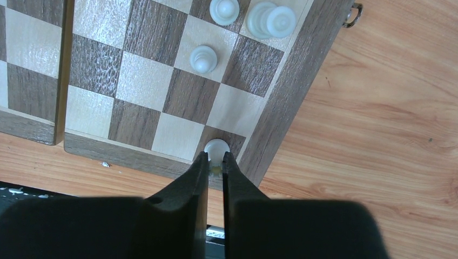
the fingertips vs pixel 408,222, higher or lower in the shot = higher
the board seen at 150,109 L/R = left
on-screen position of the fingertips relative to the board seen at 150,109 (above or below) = below
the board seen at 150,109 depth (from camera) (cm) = 15
